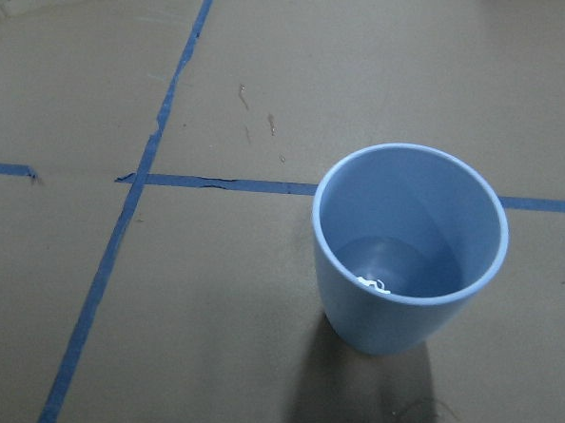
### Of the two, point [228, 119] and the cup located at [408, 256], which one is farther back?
point [228, 119]

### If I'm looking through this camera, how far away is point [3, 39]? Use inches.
roughly 17.3 in

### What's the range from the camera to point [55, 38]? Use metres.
roughly 0.437 m

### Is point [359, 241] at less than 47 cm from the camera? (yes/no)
yes

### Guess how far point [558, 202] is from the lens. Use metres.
roughly 0.308 m

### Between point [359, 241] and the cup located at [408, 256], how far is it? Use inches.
roughly 1.1 in

